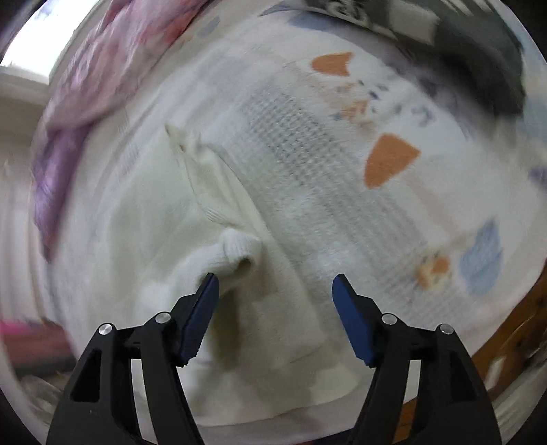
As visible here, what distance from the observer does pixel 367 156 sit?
0.182m

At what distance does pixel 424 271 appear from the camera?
6.11 inches

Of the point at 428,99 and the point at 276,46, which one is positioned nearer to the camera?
the point at 428,99

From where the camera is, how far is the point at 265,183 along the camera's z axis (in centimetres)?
21.9

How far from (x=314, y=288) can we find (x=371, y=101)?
0.660ft

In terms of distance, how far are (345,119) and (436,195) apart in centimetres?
11.8

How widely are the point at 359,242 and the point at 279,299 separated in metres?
0.093

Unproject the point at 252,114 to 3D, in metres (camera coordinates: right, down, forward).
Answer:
(-0.025, -0.129, 0.230)

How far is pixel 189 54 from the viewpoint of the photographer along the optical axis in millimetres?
300

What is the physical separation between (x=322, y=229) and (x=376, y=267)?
6.3cm

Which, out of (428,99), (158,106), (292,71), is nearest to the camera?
(428,99)

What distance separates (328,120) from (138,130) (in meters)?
0.358

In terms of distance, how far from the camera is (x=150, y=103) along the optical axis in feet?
1.064

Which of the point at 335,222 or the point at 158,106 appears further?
the point at 158,106

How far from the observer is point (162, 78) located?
1.054 feet

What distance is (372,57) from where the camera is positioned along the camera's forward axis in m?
0.178

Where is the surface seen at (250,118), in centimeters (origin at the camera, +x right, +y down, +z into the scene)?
(-2.8, -12.4, 23.1)

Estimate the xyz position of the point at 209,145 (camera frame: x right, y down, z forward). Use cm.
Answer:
(-8.1, -9.8, 25.0)

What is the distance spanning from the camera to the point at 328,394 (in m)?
0.170

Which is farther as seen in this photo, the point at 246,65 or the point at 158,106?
the point at 158,106

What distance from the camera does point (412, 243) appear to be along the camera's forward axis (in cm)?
16.2

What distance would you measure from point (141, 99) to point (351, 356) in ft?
1.889

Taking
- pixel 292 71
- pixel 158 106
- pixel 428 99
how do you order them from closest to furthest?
pixel 428 99
pixel 292 71
pixel 158 106
